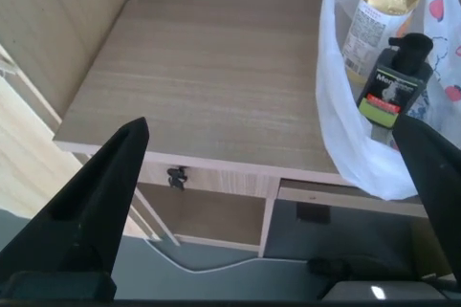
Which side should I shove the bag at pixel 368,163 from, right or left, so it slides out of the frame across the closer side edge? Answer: Left
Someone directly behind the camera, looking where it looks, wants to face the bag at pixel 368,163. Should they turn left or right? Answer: Right
